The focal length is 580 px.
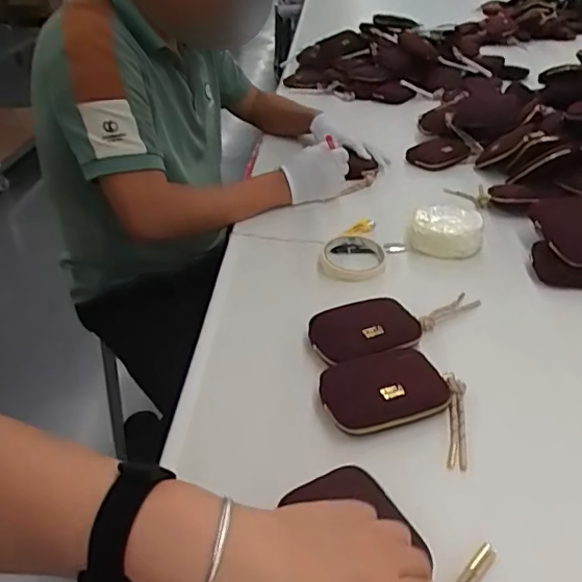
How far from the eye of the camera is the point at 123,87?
2.730ft

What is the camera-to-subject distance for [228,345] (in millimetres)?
754

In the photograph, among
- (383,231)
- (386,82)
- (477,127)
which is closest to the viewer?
(383,231)

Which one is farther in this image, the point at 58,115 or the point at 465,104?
the point at 465,104

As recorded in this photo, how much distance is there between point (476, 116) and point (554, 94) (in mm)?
148

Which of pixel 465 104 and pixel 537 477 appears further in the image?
pixel 465 104

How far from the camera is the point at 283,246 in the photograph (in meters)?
0.855

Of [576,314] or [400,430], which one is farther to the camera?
[576,314]

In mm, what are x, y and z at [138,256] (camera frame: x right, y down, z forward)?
(-293, -67, 1143)

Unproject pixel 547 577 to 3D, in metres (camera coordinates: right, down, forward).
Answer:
(0.194, 0.217, 0.437)

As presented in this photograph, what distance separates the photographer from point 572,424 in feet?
1.873

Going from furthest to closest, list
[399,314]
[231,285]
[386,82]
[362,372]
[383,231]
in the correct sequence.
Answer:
[386,82]
[383,231]
[231,285]
[399,314]
[362,372]

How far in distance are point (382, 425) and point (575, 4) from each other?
2398 mm

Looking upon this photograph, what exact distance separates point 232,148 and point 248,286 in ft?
1.758

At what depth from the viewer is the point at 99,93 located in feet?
2.780

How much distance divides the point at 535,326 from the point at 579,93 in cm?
55.8

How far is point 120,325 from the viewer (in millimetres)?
1068

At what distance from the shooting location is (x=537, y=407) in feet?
1.950

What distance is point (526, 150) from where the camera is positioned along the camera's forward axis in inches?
37.60

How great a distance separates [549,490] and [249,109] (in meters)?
0.990

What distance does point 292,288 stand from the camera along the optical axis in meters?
0.785

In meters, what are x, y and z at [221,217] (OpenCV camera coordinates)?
(-0.108, -0.116, 0.914)

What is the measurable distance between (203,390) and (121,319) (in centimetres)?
41.1
